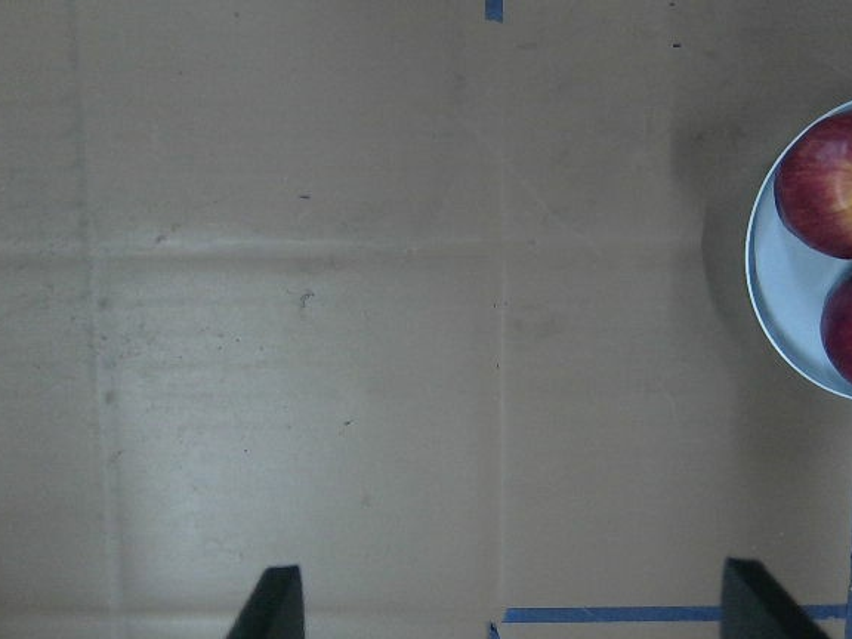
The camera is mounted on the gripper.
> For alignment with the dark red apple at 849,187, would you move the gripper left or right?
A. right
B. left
A. right
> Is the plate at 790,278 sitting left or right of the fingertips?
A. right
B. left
A. right
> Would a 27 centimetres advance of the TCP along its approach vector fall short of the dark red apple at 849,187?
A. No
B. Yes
A. No
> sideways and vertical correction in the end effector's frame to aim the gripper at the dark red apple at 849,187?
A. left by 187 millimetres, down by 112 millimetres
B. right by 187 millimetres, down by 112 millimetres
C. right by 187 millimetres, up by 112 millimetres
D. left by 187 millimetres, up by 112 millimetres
C. right by 187 millimetres, up by 112 millimetres
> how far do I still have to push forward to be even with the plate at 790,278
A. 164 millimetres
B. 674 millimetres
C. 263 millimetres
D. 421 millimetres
C. 263 millimetres
